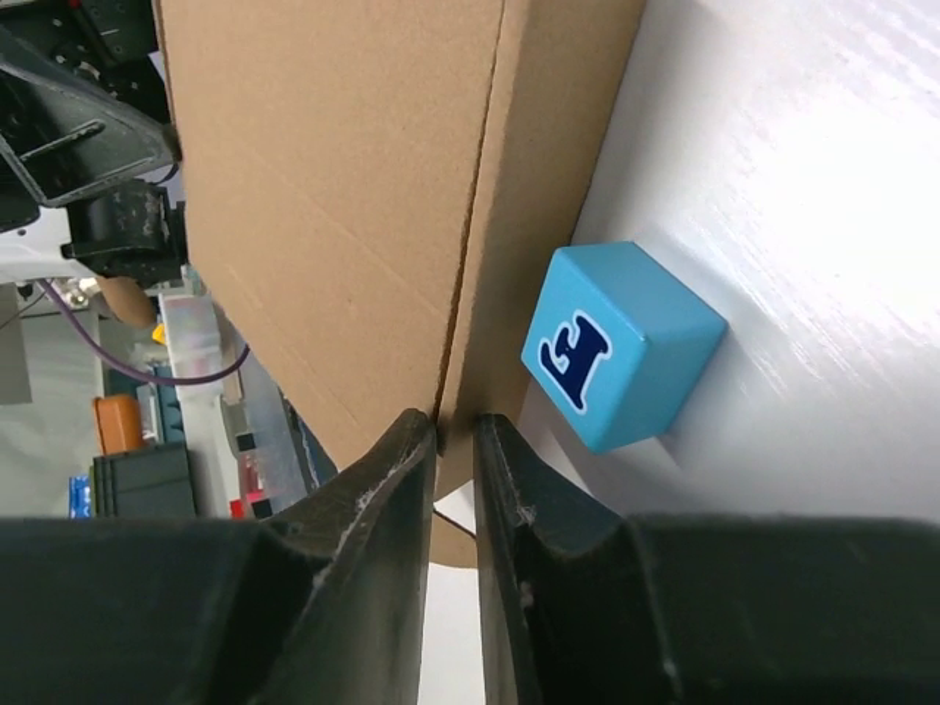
Q: Would the fingertips move past the box at (338, 191) with the gripper advancing 3cm?
(A) Yes (B) No
A: (B) No
Q: Would you say my fingertips are to the left of the box at (338, 191)?
(A) Yes (B) No
A: (B) No
Q: The box at (338, 191) won't move. To reach it, does the small blue cube at (624, 345) go up or down in the image?
(A) up (B) down
A: (A) up
Q: The small blue cube at (624, 345) stays put; if you carried the box at (338, 191) there, would you move it right or left across the image?
(A) right (B) left
A: (A) right
Q: If someone dragged the small blue cube at (624, 345) to the box at (338, 191), would that drag bring the object closer to the camera or farther from it?
(A) closer (B) farther
A: (B) farther
